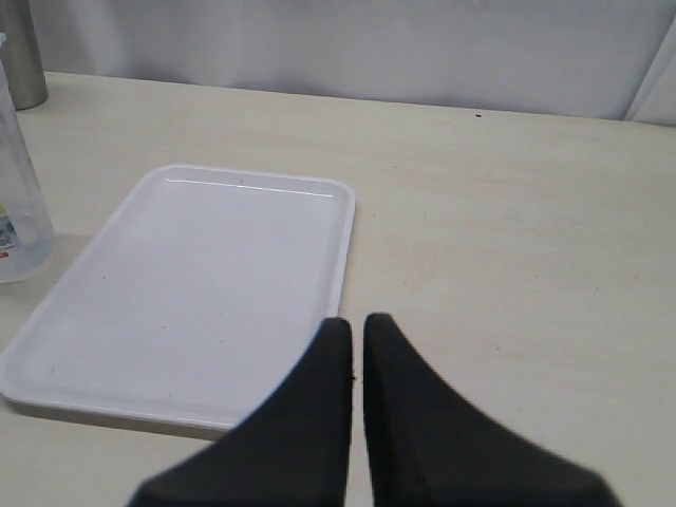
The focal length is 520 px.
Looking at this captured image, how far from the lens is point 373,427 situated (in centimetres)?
9.8

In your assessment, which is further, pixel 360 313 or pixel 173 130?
pixel 173 130

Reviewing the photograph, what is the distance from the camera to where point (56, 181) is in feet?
1.679

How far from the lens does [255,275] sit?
414 millimetres

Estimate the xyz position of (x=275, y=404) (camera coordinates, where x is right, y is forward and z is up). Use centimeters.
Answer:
(-0.9, 7.8, -2.5)

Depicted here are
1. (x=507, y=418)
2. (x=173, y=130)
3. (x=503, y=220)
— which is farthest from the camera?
(x=173, y=130)

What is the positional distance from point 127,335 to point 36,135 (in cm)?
34.1

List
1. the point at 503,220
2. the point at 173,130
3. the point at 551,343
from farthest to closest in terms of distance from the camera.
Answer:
the point at 173,130, the point at 503,220, the point at 551,343

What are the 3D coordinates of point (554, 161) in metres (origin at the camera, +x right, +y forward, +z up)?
(0.242, 0.585, 0.082)

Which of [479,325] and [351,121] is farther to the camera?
[351,121]

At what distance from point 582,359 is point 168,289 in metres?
0.303

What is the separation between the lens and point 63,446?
0.298 m

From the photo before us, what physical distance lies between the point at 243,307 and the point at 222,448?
32.7 centimetres

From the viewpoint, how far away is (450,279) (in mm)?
422

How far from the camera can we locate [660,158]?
0.599m

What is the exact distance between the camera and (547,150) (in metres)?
0.605

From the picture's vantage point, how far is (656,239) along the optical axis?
47.8 centimetres

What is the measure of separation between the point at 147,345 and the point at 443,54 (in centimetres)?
49.3

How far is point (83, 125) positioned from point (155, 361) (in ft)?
1.242

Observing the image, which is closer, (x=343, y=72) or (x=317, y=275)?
(x=317, y=275)

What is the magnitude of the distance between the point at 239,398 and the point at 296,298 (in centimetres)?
9.3

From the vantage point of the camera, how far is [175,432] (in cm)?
30.8

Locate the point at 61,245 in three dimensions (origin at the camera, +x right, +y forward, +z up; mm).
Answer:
(-228, 435, -9)
